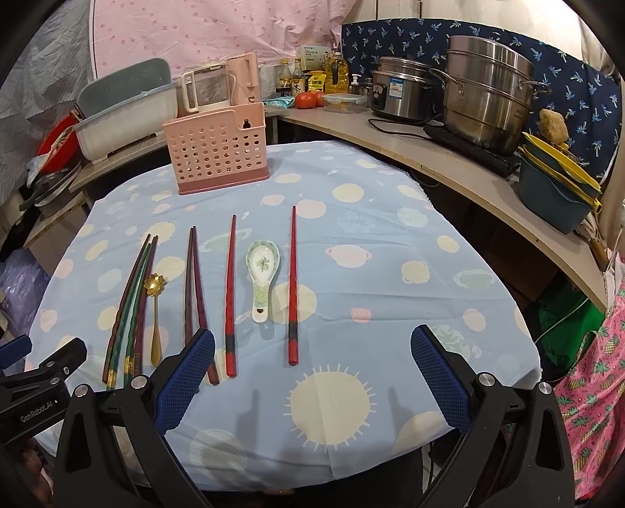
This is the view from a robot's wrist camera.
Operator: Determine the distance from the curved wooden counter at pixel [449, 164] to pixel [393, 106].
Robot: The distance is about 16.6 in.
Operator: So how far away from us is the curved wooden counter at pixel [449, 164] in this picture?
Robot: About 18.3 in.
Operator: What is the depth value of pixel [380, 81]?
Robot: Pixel [380, 81] sits about 26.7 in away.
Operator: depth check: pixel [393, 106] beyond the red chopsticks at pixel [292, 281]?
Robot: Yep
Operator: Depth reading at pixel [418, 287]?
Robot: It's about 9.8 in away.
